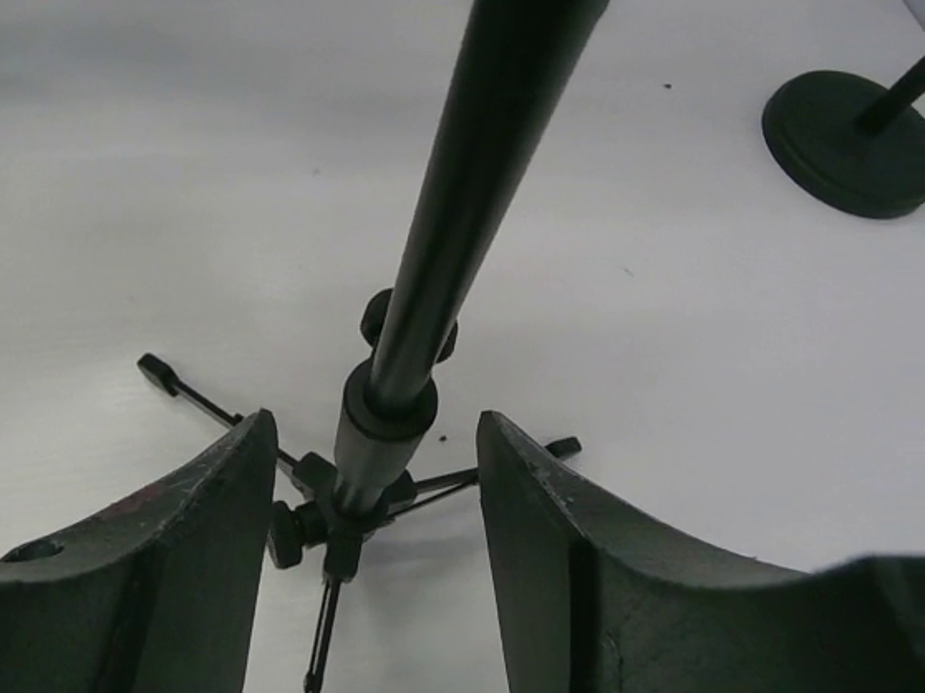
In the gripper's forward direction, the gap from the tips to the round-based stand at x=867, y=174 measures 250 millimetres.
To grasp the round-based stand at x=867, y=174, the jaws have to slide right.
